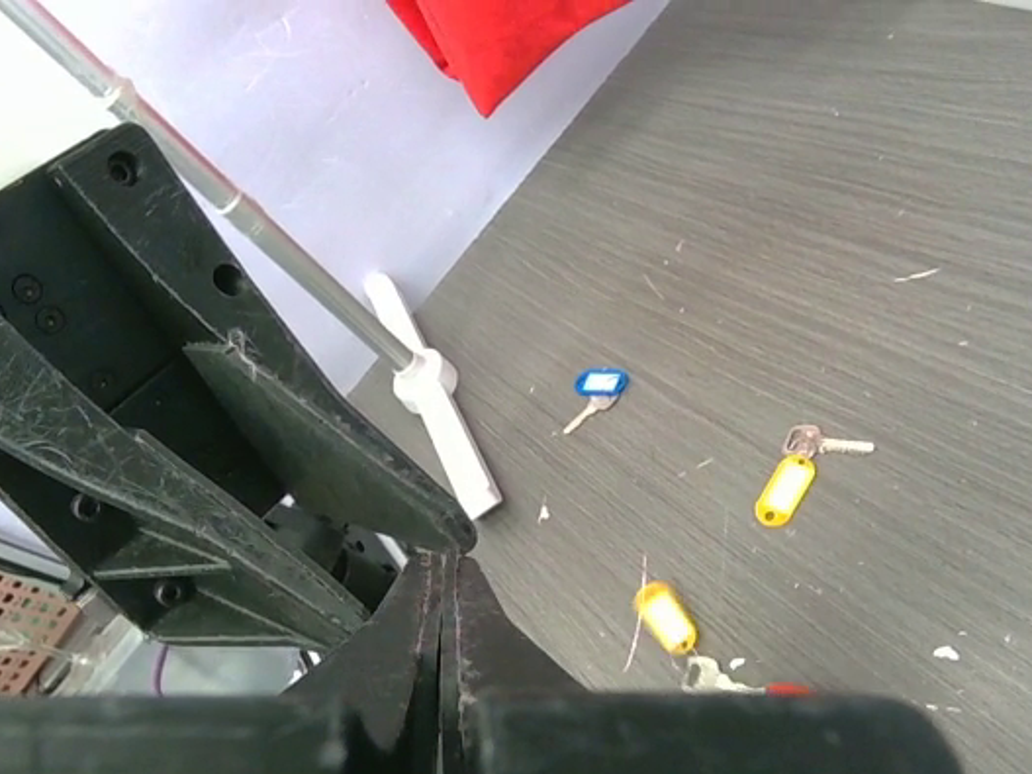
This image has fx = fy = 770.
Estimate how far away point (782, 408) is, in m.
0.501
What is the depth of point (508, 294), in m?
0.735
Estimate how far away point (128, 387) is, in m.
0.184
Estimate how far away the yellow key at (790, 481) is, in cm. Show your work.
Physical span ≈ 4.7 cm
Endpoints: (766, 523), (804, 457)
Span in pixels = √((804 − 766)² + (523 − 457)²) = 76 px
Depth = focal length × physical span ÷ span in pixels = 770 × 4.7 ÷ 76 = 47.6 cm
